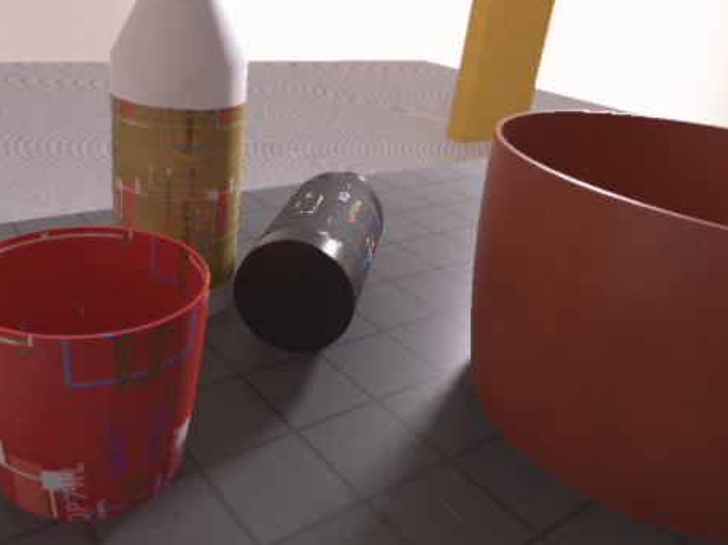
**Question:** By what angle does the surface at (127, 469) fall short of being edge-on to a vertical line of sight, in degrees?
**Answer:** 7°.

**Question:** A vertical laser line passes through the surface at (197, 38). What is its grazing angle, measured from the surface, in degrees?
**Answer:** 27°.

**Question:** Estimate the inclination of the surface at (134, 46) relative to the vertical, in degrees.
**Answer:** 28°.

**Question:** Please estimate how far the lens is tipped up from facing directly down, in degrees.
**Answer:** 65°.

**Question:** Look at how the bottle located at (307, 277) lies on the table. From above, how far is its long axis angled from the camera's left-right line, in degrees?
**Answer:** 82°.

